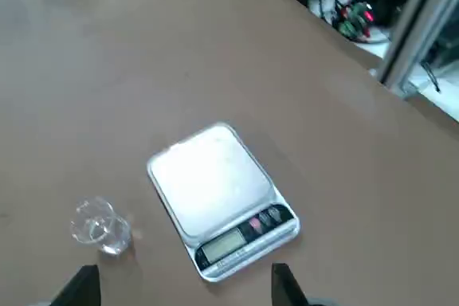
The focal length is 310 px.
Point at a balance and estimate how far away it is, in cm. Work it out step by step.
Pixel: (231, 217)
Edges: (189, 138), (255, 259)
Apparent span = √((255 - 189)² + (259 - 138)²) = 138 px
Actual span ≈ 19.7 cm
Distance from the camera = focal length × actual span / apparent span = 310 × 19.7 / 138 = 44.3 cm
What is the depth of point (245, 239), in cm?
39.9
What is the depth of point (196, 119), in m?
0.54
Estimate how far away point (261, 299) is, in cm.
38.1
